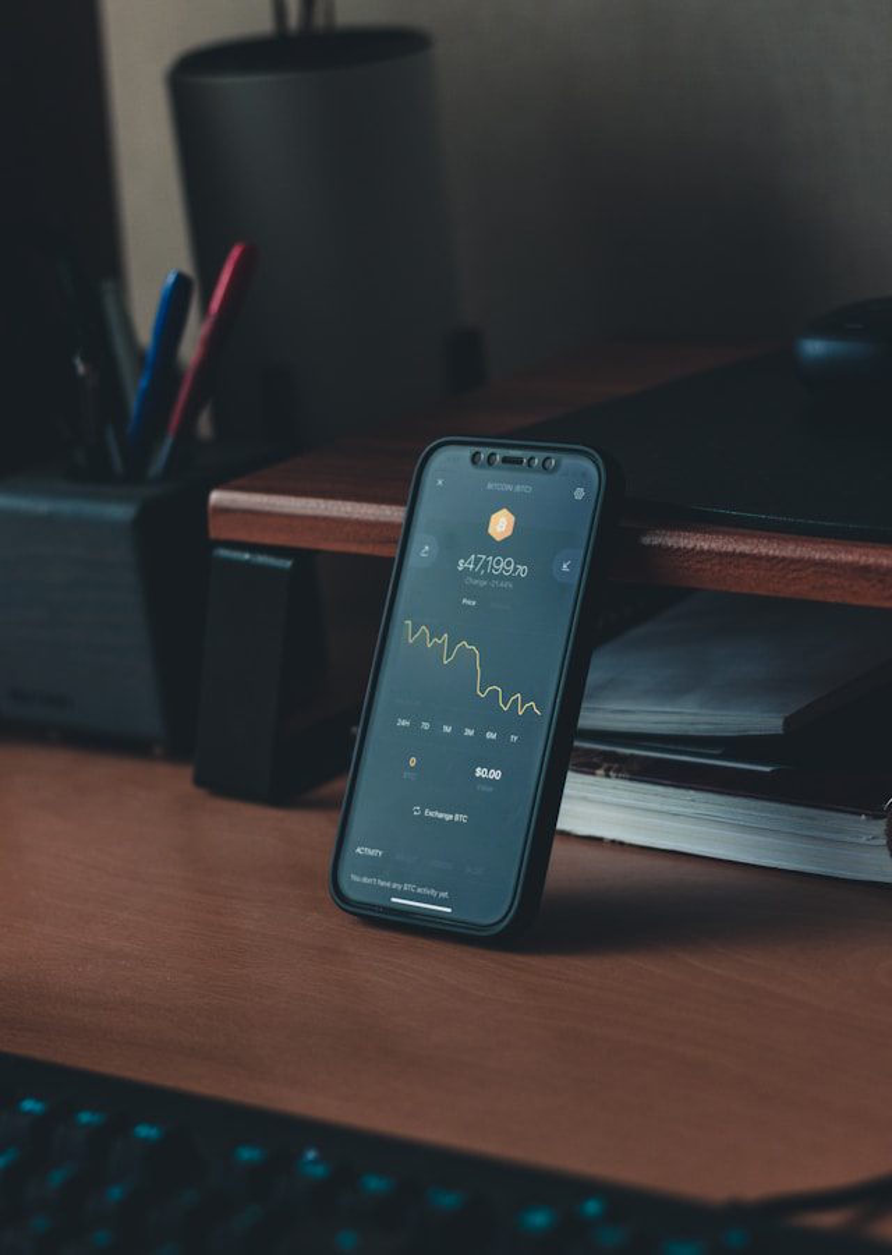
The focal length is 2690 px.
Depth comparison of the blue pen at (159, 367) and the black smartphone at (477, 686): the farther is the blue pen.
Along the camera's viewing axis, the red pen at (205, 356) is 90.4 cm out.
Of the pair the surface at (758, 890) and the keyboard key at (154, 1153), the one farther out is the surface at (758, 890).
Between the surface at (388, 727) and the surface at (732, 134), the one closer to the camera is the surface at (388, 727).
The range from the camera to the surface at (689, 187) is 106.8 cm.
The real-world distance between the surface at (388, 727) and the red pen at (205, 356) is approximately 18.5 cm.
